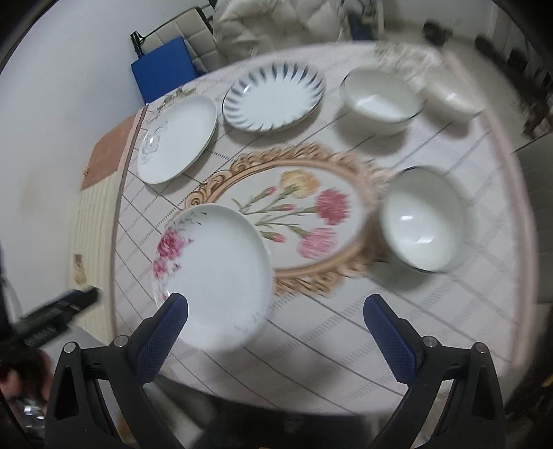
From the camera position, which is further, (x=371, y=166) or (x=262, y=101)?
(x=262, y=101)

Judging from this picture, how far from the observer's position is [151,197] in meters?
0.402

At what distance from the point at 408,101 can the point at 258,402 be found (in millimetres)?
544

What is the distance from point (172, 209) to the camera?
0.370m

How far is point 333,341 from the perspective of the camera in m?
0.245

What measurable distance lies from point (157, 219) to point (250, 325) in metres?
0.272

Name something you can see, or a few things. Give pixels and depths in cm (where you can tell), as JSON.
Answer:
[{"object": "printed flower medallion", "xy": [294, 221], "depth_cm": 28.7}, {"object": "blue-striped plate", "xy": [275, 98], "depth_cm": 33.3}, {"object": "smaller white bowl", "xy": [451, 100]}, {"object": "plain white plate", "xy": [178, 138], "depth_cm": 40.4}]

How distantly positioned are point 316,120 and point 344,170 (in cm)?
10.0

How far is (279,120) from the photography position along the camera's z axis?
0.322 meters

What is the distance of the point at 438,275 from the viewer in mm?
211

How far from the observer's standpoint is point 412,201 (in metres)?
0.237

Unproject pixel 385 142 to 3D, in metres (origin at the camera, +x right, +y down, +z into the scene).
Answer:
(0.161, -0.133, 0.259)

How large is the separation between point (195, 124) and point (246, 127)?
5.46 inches

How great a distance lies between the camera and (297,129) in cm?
30.8

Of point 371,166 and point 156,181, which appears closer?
point 371,166

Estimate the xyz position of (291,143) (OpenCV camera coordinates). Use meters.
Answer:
(0.027, -0.140, 0.307)

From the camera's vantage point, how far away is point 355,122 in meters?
0.278

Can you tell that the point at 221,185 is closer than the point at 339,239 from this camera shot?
No
